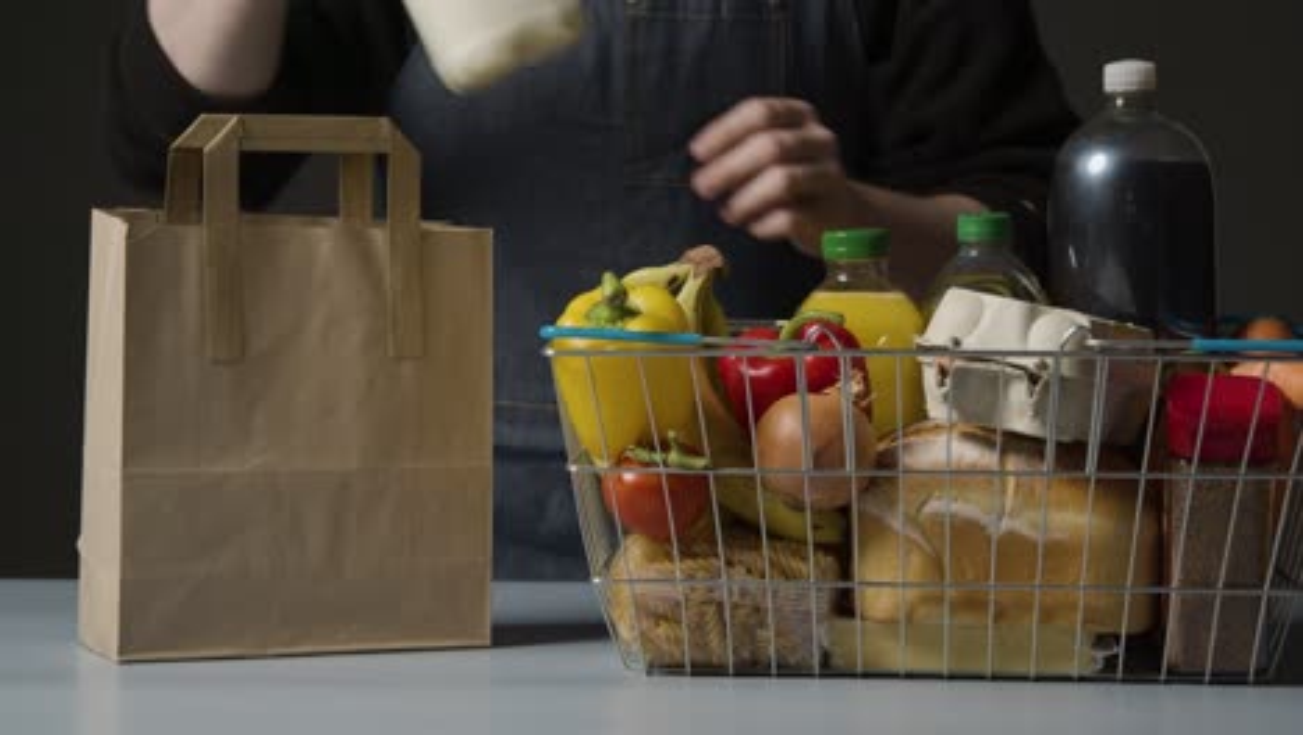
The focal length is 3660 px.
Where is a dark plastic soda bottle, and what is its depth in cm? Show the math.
Pixel: (1134, 215)
Edge pixels: (1117, 62), (1151, 327)
Size in the image = sqrt((1151 - 1117)^2 + (327 - 62)^2) = 267 px
Real size ≈ 16.0 cm
Distance from the camera = focal length * real size / size in the image = 3660 * 16.0 / 267 = 219.3 cm
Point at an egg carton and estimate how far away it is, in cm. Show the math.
Pixel: (1034, 371)
Edge pixels: (920, 343), (1148, 399)
Size in the image = sqrt((1148 - 920)^2 + (399 - 343)^2) = 235 px
Real size ≈ 13.4 cm
Distance from the camera = focal length * real size / size in the image = 3660 * 13.4 / 235 = 208.7 cm
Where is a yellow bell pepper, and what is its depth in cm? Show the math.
Pixel: (625, 382)
Edge pixels: (613, 274), (616, 460)
Size in the image = sqrt((616 - 613)^2 + (460 - 274)^2) = 186 px
Real size ≈ 10.8 cm
Distance from the camera = focal length * real size / size in the image = 3660 * 10.8 / 186 = 212.5 cm
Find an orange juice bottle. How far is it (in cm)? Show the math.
Pixel: (875, 321)
Edge pixels: (845, 232), (909, 424)
Size in the image = sqrt((909 - 845)^2 + (424 - 232)^2) = 202 px
Real size ≈ 12.2 cm
Distance from the camera = focal length * real size / size in the image = 3660 * 12.2 / 202 = 221.0 cm
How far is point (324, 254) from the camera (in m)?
2.23
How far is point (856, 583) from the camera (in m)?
2.09
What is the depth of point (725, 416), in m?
2.13
